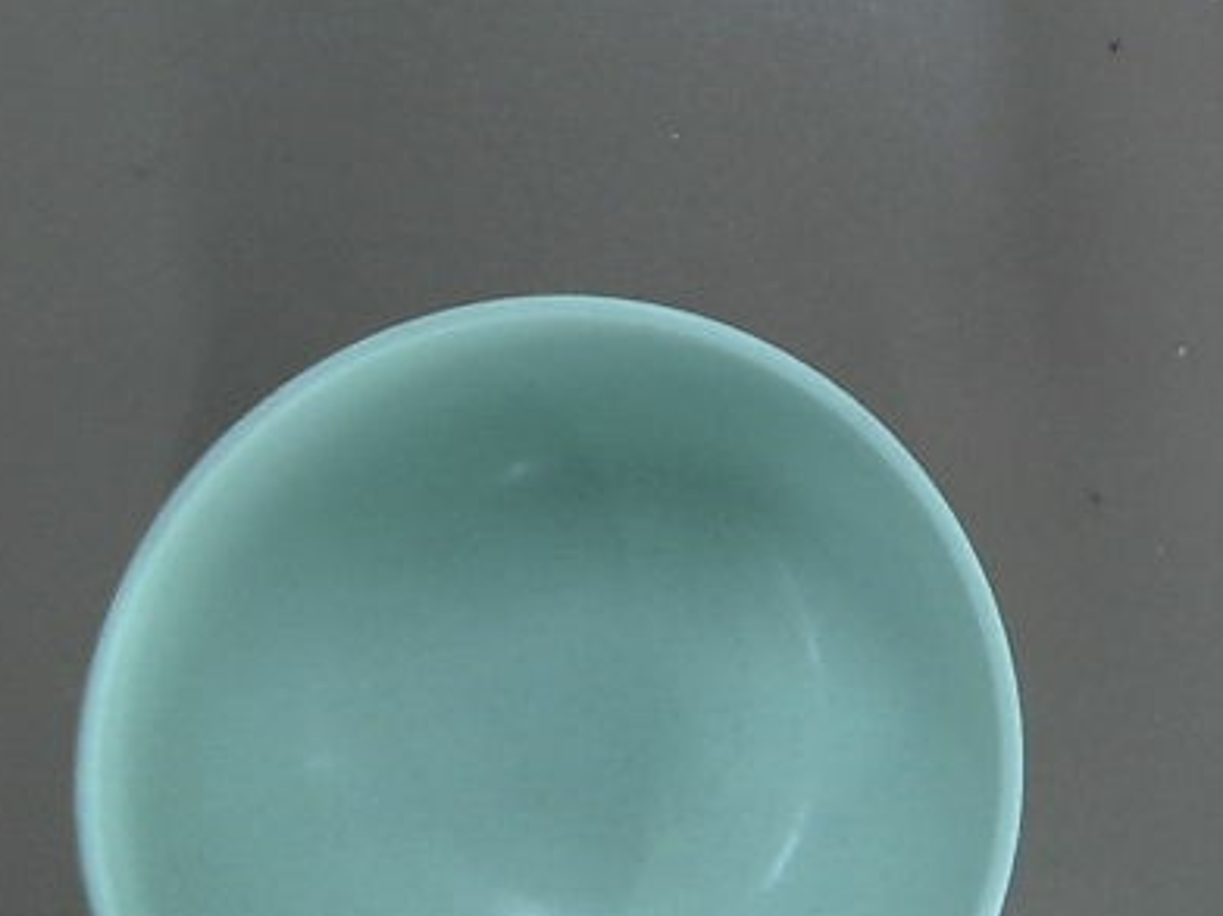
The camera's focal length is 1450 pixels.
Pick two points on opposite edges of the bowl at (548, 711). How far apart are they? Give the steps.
True size ≈ 13.2 cm
Opposite edges: (89, 679), (1011, 679)
Size in pixels = 1011 − 89 = 922 px
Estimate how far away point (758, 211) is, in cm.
27.3
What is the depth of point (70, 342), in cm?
26.5
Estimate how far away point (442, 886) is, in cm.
25.0
